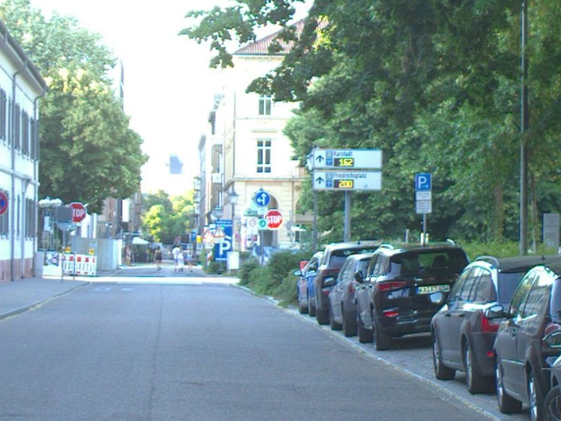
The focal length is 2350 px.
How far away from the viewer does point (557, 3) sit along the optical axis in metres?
44.4

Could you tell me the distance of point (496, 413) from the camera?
2279 cm

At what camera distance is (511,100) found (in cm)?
4096

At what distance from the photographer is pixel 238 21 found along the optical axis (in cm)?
3499

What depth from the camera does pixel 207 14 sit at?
35501 millimetres

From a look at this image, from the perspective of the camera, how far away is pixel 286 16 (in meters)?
35.0

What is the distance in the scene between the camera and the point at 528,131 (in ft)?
150

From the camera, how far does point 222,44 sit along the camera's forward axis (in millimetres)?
35288
